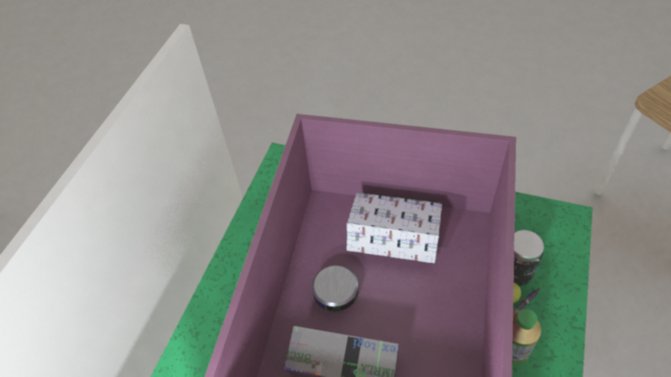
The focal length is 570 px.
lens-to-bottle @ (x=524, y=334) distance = 89.8 cm
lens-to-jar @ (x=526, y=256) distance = 98.0 cm
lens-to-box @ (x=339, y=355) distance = 91.7 cm
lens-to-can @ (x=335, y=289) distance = 103.5 cm
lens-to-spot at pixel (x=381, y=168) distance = 112.0 cm
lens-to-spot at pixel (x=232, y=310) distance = 82.1 cm
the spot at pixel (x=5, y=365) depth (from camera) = 84.2 cm
